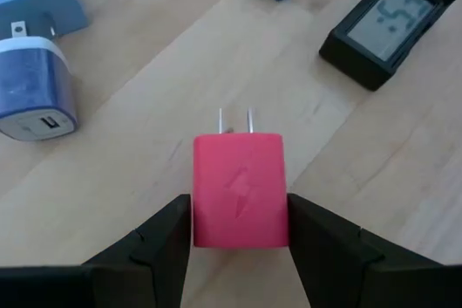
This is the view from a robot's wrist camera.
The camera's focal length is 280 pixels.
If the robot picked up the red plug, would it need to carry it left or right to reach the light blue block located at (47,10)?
left
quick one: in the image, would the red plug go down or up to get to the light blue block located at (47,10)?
up
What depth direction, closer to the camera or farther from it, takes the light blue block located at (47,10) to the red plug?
closer
